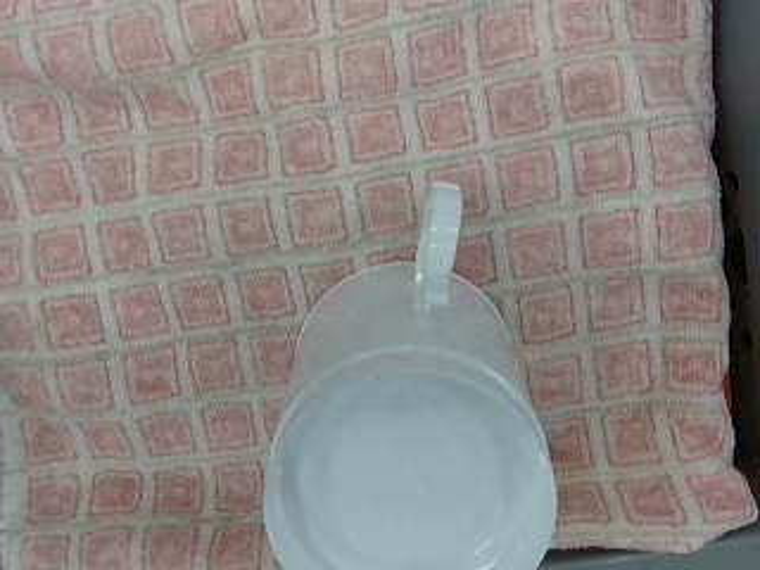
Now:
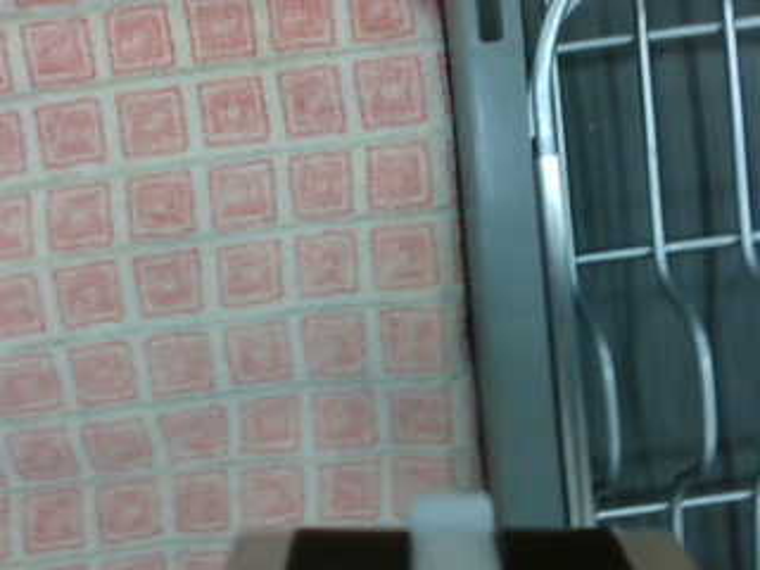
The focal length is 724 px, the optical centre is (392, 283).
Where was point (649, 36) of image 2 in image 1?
out of view
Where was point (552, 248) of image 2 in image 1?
out of view
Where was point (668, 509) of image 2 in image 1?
out of view
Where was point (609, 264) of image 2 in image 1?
out of view
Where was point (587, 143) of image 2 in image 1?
out of view
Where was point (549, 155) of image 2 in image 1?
out of view
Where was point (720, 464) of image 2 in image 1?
out of view
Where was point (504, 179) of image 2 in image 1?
out of view
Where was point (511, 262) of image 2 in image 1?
out of view
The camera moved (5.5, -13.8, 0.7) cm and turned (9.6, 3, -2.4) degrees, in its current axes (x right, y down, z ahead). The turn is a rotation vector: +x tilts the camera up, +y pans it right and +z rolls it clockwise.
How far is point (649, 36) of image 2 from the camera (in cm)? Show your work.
Same point in image 1: out of view, so can't triangulate
Depth by eye ≈ 25.9 cm
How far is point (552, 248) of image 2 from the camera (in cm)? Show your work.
Same point in image 1: out of view, so can't triangulate
Depth by eye ≈ 18.4 cm
